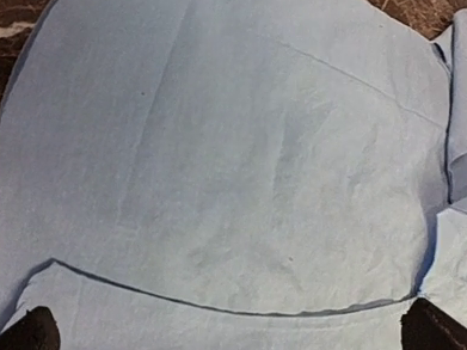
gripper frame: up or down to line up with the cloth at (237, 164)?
Down.
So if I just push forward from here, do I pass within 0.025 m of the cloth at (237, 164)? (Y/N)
N.
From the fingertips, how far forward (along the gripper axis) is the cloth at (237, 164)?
About 0.169 m.
